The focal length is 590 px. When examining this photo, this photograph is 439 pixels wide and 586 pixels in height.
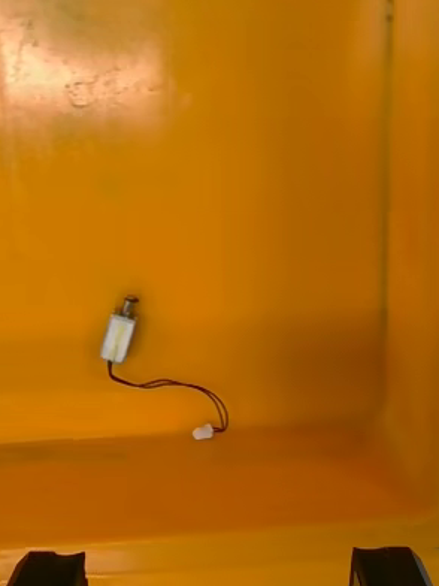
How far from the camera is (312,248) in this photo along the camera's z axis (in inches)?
9.84

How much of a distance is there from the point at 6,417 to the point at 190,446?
0.09m

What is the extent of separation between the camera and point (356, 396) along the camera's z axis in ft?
0.89

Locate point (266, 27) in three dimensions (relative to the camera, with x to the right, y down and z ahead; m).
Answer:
(0.018, -0.101, 0.223)

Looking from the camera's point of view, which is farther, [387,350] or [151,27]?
[387,350]

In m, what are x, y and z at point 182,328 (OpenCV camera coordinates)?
(-0.016, 0.015, 0.260)

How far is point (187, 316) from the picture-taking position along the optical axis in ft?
0.85

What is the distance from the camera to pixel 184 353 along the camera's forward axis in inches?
10.36

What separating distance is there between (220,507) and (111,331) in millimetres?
85

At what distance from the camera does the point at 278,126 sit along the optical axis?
0.769 feet

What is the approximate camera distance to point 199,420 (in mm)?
273

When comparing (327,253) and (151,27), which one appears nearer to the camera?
(151,27)

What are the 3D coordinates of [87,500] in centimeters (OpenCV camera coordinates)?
(-5.4, 8.4, 23.9)

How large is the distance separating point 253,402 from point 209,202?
3.71 inches

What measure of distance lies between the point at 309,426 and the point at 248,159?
126 mm

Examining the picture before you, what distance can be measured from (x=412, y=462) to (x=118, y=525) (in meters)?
0.12

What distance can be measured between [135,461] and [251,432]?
5.5cm

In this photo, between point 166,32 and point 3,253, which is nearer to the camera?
point 166,32

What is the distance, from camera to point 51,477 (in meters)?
0.26

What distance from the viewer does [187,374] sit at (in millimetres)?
266

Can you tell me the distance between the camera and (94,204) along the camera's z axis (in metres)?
0.24
